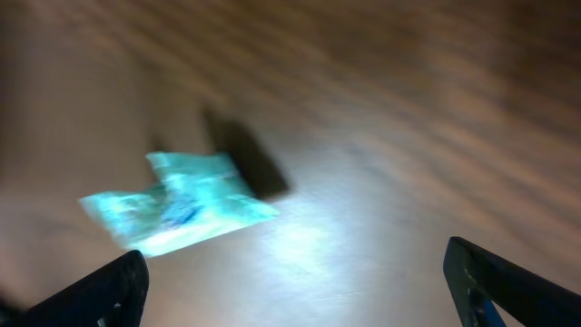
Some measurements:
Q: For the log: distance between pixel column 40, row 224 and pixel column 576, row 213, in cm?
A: 45.5cm.
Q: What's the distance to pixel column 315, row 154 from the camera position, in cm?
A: 18.3cm.
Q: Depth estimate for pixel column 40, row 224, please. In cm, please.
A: 32.5cm.
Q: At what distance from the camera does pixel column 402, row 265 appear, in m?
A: 0.180m.
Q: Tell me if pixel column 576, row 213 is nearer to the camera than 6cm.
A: Nope.
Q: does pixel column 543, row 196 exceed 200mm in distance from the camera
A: Nope.
